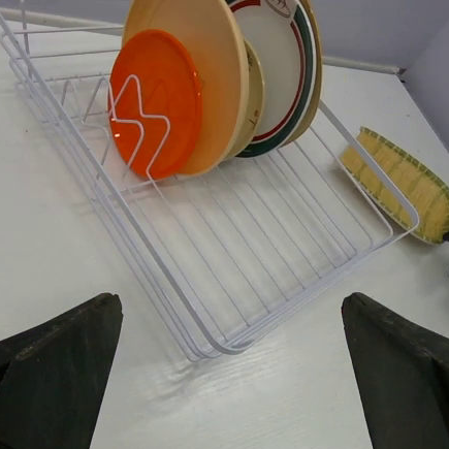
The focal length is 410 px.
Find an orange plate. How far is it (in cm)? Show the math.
Position in the image: (152, 56)
Endpoints: (155, 30), (155, 178)
Size in the image = 178 − 30 = 148 px
Real size ≈ 14.9 cm
Distance from the camera = focal length × real size / size in the image = 410 × 14.9 / 148 = 41.3 cm
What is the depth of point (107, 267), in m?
0.40
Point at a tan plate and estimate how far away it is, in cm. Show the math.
Position in the image: (257, 83)
Endpoints: (243, 150), (257, 56)
Size in the image = √((257 − 243)² + (150 − 56)²) = 95 px
Real size ≈ 10.0 cm
Distance from the camera = focal length × real size / size in the image = 410 × 10.0 / 95 = 43.2 cm
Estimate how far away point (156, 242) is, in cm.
43.9
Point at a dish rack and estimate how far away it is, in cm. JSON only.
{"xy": [231, 247], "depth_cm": 47.8}
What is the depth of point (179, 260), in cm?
43.9
